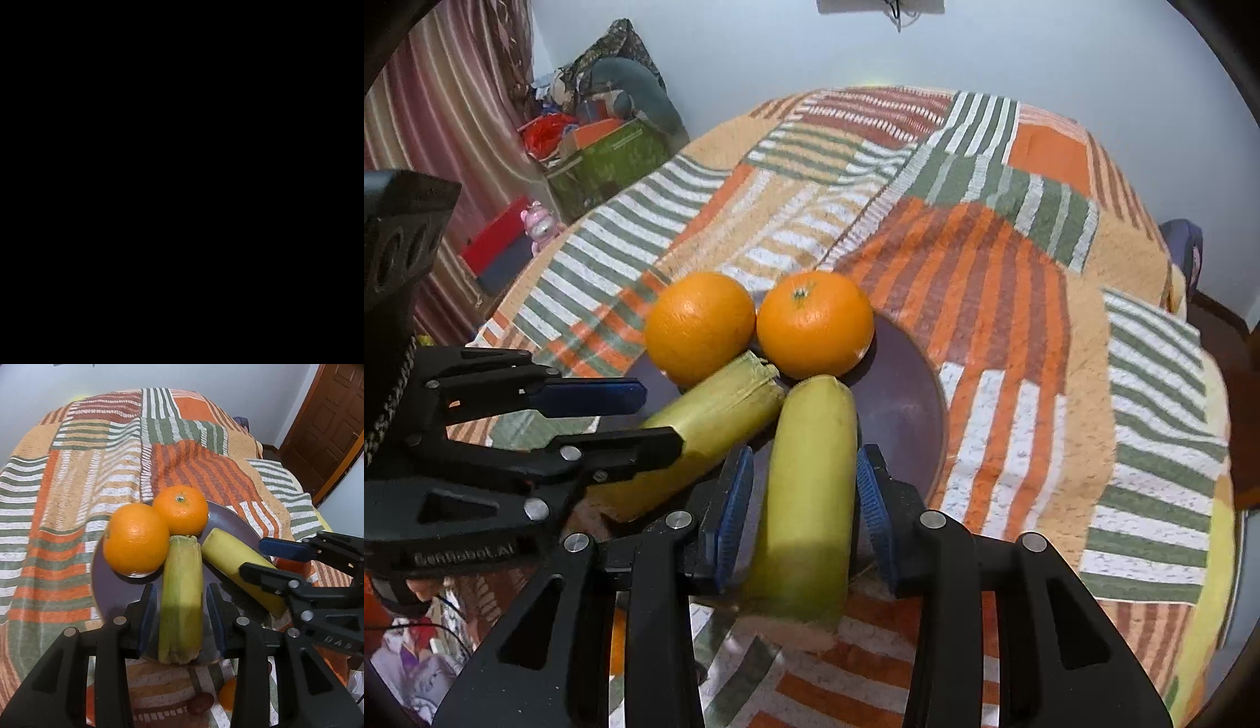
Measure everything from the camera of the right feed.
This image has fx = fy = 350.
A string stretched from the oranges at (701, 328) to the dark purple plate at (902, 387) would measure 4 inches.
